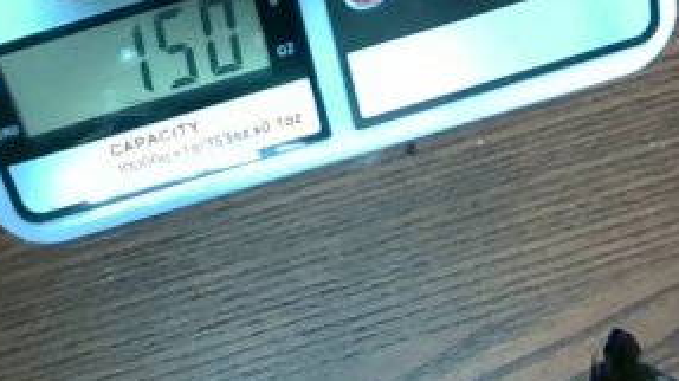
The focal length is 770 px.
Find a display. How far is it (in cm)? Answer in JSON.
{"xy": [178, 48], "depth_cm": 15.5}
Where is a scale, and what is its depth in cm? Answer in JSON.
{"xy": [216, 13], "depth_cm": 15.3}
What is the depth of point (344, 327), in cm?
19.0
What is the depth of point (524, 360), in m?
0.196
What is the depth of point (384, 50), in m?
0.160
